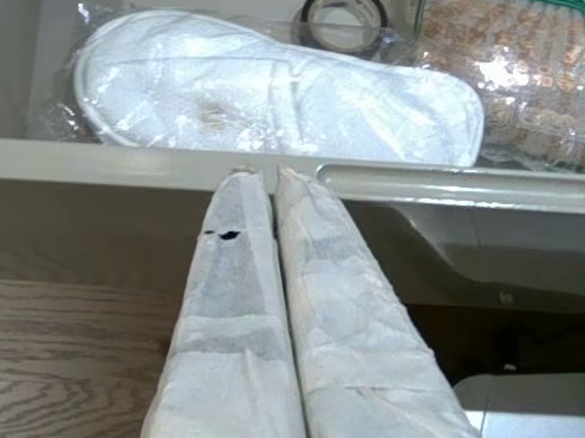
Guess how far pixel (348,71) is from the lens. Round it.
Maybe 0.51 metres.
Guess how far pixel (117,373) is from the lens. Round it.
Maybe 0.87 metres.
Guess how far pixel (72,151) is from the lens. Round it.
Maybe 0.32 metres.
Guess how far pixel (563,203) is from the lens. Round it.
Maybe 0.35 metres.
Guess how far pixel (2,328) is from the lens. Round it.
Maybe 0.87 metres.
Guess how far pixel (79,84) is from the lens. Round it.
Maybe 0.52 metres.
